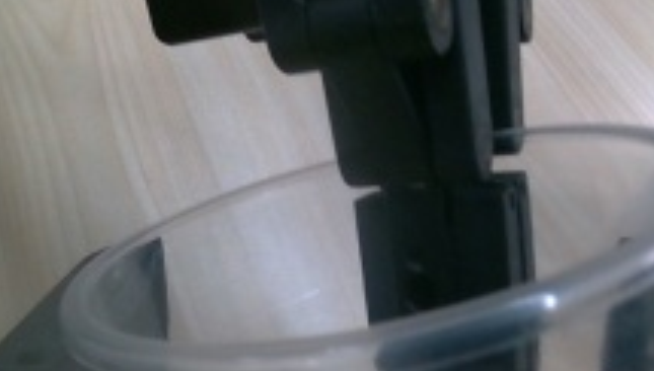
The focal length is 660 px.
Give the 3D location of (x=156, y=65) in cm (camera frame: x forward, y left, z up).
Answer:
(25.6, 6.5, 4.5)

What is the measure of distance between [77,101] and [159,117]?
1.15 inches

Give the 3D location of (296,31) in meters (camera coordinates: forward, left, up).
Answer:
(0.076, 0.003, 0.017)

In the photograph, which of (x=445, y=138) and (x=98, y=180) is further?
(x=98, y=180)

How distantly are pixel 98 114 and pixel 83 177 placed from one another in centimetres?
2.9

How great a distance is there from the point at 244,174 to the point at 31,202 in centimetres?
6.8

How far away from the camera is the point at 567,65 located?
301 mm

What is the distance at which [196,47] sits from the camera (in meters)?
0.27

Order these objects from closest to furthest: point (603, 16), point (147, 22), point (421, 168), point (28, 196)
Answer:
point (421, 168) → point (28, 196) → point (147, 22) → point (603, 16)

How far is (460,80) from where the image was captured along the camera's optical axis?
84 millimetres

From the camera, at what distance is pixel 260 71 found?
263mm

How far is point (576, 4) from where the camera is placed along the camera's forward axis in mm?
334

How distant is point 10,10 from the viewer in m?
0.26

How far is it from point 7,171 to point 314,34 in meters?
0.17

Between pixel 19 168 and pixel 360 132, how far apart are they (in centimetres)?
16.6

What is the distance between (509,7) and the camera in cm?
11.2

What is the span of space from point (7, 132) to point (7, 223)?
38mm

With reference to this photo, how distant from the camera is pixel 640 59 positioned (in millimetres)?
313

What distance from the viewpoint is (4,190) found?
208 mm

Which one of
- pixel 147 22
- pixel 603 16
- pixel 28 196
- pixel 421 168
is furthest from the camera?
pixel 603 16

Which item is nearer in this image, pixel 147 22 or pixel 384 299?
pixel 384 299

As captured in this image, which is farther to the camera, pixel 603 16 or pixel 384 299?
pixel 603 16

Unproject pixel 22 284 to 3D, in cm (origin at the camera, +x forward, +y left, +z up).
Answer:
(18.8, 8.7, -2.9)
